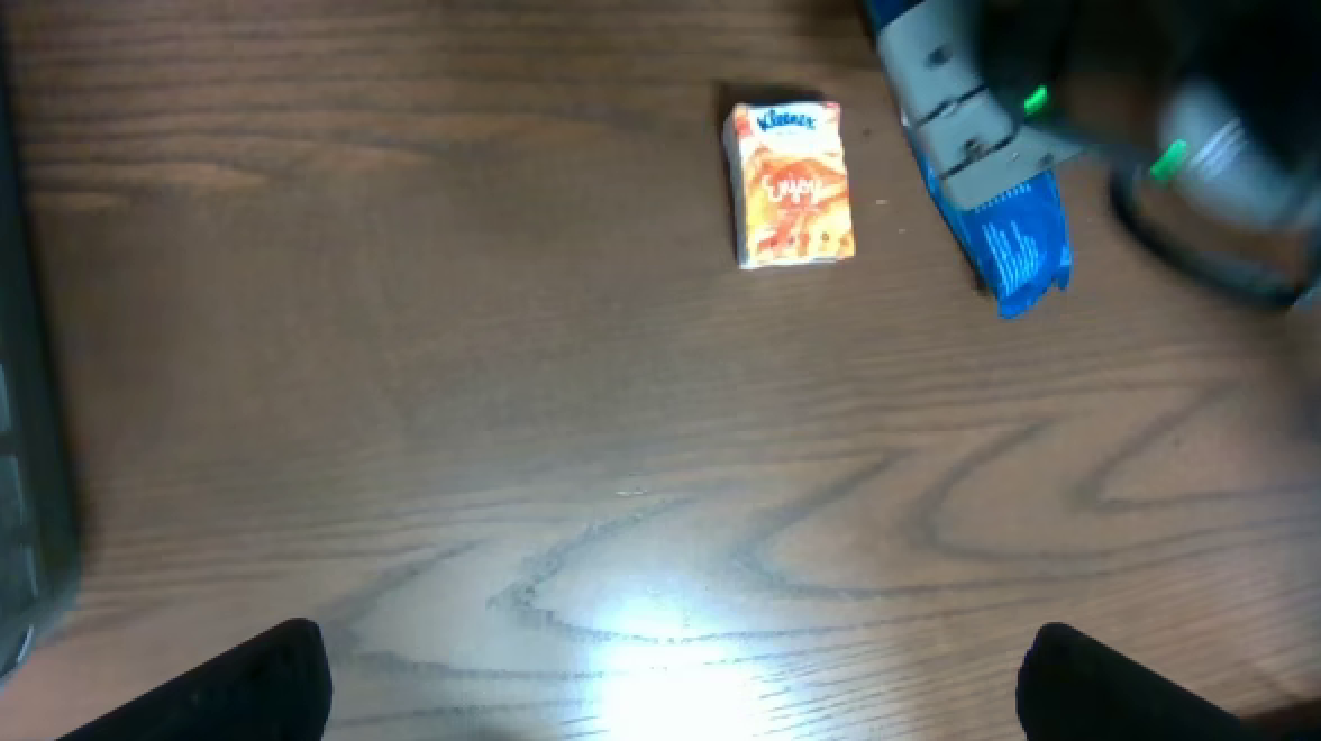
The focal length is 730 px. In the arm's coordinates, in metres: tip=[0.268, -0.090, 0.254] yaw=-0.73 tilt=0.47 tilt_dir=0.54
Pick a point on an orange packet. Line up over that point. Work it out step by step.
Orange packet: pixel (782, 138)
Where the gripper would land: (585, 467)
Gap right in the picture ≈ 0.088 m
Gap up in the picture ≈ 0.154 m
Picture right, in the arm's axes = (cos(yaw), sin(yaw)) = (cos(-0.73), sin(-0.73)) = (0.745, -0.667)
Picture up, in the arm's axes = (-sin(yaw), cos(yaw)) = (0.667, 0.745)
Move = gap right × picture right + gap up × picture up = 0.088 × (0.745, -0.667) + 0.154 × (0.667, 0.745) = (0.168, 0.056) m
Target = tip + move = (0.268, -0.090) + (0.168, 0.056) = (0.436, -0.034) m
Length of the move = √(0.168² + 0.056²) = 0.177 m
Lined up already (within 0.02 m)? 0.177 ≥ 0.02, so no
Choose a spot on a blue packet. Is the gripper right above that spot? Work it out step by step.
Blue packet: pixel (1012, 234)
Where the gripper would land: (585, 467)
Gap right in the picture ≈ 0.210 m
Gap up in the picture ≈ 0.117 m
Picture right, in the arm's axes = (cos(yaw), sin(yaw)) = (cos(-0.73), sin(-0.73)) = (0.745, -0.667)
Picture up, in the arm's axes = (-sin(yaw), cos(yaw)) = (0.667, 0.745)
Move = gap right × picture right + gap up × picture up = 0.210 × (0.745, -0.667) + 0.117 × (0.667, 0.745) = (0.234, -0.053) m
Target = tip + move = (0.268, -0.090) + (0.234, -0.053) = (0.502, -0.143) m
Length of the move = √(0.234² + (-0.053)²) = 0.240 m
Lined up (within 0.02 m)? 0.240 ≥ 0.02, so no
